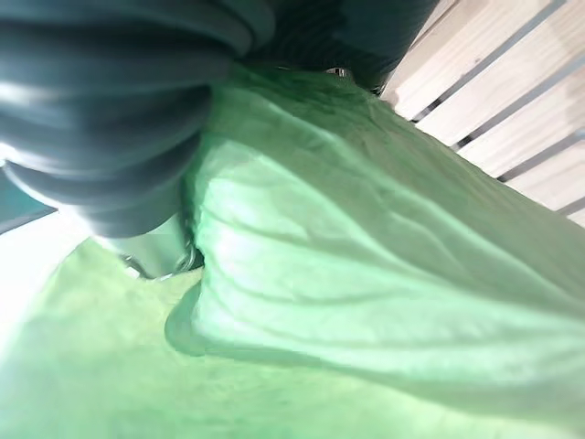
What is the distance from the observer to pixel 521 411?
7.5 cm

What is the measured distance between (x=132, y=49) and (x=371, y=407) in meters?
0.105

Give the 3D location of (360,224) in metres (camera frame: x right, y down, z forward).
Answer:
(0.023, -0.003, 0.079)

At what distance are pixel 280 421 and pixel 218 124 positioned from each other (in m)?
0.099

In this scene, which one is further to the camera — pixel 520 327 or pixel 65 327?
pixel 65 327

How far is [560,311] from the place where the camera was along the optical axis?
2.93 inches

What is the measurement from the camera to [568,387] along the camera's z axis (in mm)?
73

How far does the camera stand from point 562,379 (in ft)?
0.240

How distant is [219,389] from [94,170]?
0.311ft

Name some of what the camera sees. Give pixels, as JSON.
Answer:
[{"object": "leaves", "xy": [366, 274]}]

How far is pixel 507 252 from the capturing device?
8.2 cm

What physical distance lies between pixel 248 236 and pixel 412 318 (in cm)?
5.1

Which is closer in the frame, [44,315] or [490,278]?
[490,278]

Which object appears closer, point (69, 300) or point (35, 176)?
point (35, 176)

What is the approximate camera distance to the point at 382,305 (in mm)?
81

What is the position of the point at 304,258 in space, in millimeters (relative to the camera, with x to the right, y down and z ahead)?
(8, 7, 81)

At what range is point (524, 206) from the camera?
100 mm

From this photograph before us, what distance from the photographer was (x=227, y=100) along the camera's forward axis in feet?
0.309
